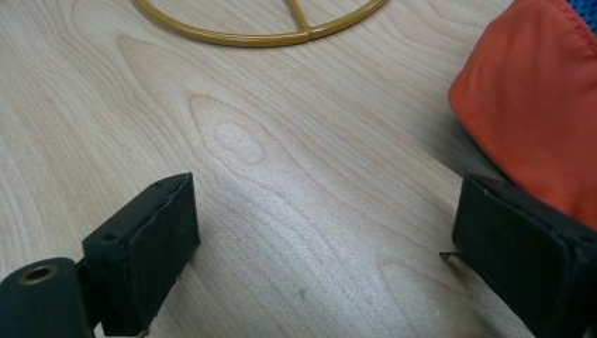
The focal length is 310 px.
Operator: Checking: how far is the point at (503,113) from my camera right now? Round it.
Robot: Its depth is about 9 centimetres.
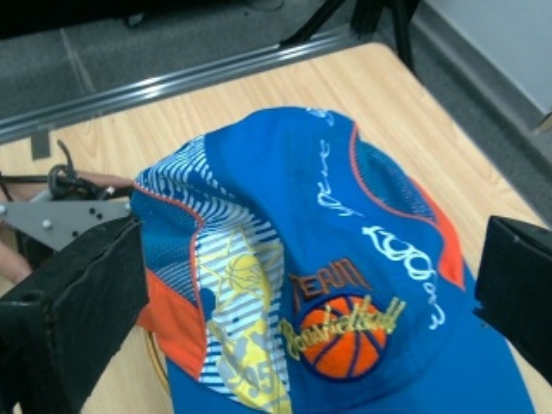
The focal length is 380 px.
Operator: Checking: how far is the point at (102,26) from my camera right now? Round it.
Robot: Its depth is about 147 centimetres.
